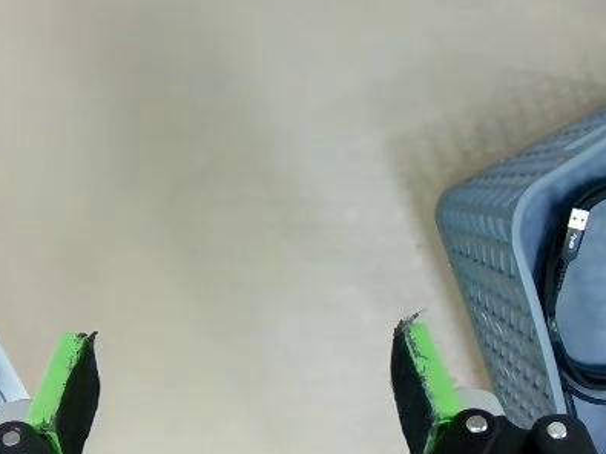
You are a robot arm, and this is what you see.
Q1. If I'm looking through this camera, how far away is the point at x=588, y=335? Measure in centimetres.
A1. 37.4 cm

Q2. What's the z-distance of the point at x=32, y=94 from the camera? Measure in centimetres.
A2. 31.1 cm

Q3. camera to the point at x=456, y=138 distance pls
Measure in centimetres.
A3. 34.7 cm

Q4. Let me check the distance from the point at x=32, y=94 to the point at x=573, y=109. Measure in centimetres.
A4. 36.3 cm

